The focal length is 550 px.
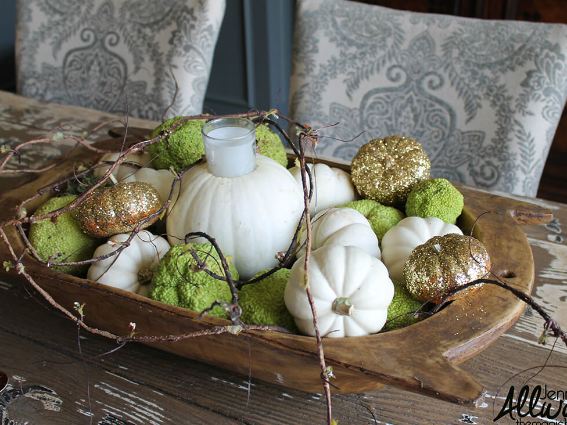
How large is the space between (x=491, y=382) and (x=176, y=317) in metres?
0.33

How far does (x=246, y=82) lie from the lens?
246 cm

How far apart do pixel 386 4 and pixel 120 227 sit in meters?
1.79

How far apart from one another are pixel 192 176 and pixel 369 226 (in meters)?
0.21

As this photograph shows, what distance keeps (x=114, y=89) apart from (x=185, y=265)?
91 centimetres

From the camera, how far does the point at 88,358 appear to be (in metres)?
0.62

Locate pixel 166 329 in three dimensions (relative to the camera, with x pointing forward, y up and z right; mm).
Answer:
(513, -109, -109)

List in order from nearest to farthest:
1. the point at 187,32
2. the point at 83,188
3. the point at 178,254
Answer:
the point at 178,254
the point at 83,188
the point at 187,32

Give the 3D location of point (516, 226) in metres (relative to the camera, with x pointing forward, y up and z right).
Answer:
(0.62, -0.02, 0.27)

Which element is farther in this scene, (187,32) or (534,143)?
(187,32)

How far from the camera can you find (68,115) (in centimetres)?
119

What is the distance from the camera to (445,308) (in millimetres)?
508

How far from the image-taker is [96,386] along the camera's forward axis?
23.1 inches

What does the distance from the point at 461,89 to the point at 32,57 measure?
1036mm

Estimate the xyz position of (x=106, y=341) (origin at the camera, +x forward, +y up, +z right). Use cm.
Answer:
(64, -15, -20)

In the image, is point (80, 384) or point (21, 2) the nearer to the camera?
point (80, 384)

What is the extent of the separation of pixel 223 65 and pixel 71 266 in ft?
6.52

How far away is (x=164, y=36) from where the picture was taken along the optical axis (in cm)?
123

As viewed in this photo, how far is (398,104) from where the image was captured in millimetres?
1069

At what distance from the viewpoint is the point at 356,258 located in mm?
500

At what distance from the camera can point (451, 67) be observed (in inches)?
39.8

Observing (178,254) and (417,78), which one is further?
(417,78)

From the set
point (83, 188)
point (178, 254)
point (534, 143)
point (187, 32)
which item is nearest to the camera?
point (178, 254)
